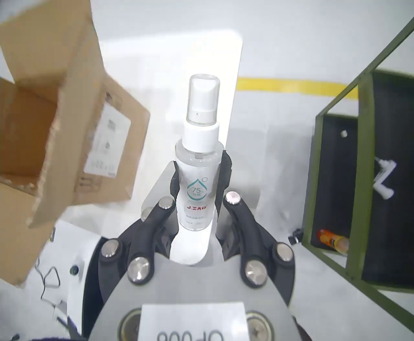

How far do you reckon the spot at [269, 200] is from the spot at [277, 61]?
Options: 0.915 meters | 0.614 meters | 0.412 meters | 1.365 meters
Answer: 0.915 meters
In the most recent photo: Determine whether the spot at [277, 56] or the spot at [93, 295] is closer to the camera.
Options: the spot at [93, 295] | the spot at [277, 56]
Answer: the spot at [93, 295]
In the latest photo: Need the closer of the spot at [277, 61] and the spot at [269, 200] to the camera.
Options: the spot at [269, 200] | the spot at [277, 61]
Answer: the spot at [269, 200]
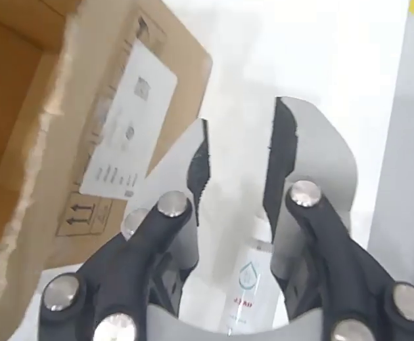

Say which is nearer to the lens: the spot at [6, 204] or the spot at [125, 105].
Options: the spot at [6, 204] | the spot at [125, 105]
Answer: the spot at [125, 105]
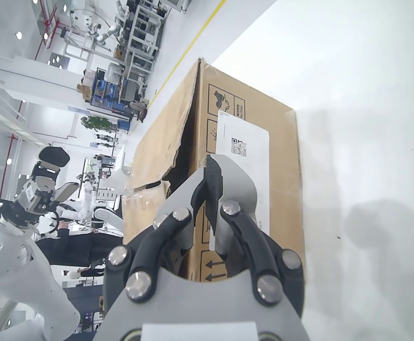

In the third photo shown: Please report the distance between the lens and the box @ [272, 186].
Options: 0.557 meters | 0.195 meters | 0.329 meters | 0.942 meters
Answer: 0.195 meters
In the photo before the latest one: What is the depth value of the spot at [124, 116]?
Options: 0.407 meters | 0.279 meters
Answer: 0.279 meters
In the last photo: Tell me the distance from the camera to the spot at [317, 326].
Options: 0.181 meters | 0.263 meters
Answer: 0.181 meters
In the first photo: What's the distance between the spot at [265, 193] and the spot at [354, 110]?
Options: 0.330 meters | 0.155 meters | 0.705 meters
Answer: 0.705 meters
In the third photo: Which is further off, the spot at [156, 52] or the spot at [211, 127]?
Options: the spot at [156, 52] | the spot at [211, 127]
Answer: the spot at [156, 52]
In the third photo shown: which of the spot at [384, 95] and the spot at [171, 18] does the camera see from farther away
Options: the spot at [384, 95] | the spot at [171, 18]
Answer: the spot at [171, 18]
